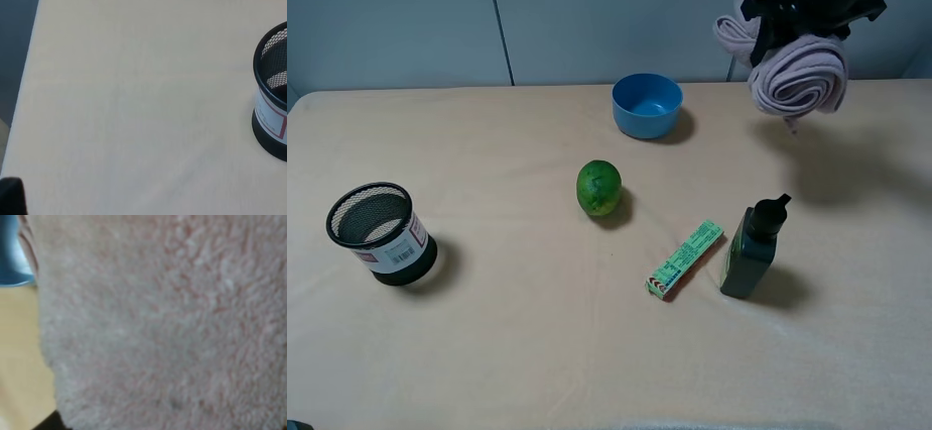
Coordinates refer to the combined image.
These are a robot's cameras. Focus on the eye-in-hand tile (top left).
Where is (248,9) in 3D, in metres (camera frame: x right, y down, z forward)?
(0.142, -0.133, 0.441)

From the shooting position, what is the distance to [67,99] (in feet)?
1.393

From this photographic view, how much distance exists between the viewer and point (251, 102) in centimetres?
38.3

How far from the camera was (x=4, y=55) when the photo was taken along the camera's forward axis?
1.056 metres

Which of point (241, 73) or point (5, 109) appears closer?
point (241, 73)

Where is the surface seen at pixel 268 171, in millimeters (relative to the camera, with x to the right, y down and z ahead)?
(128, 66, 345)

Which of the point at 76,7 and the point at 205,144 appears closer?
the point at 205,144

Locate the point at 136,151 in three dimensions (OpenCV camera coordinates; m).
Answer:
(-0.008, 0.049, 0.380)

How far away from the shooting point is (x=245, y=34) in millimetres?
425

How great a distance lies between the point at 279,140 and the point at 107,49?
248 mm

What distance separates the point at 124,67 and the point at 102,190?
0.154 meters

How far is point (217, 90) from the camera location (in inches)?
15.64

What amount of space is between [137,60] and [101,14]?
0.098 meters

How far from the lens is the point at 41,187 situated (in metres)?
0.379

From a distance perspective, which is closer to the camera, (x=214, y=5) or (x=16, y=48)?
(x=214, y=5)

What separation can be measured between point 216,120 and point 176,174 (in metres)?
0.076

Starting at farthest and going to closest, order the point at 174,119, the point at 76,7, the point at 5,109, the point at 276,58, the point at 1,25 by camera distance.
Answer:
the point at 5,109 > the point at 1,25 > the point at 76,7 > the point at 174,119 > the point at 276,58

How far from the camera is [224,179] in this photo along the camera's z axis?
0.349 m

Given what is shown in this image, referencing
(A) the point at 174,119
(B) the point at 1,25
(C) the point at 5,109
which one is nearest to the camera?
(A) the point at 174,119

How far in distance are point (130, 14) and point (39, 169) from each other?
234 millimetres

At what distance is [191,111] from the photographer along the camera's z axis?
391 millimetres

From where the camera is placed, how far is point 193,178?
35.5 centimetres

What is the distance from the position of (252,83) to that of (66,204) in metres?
0.247
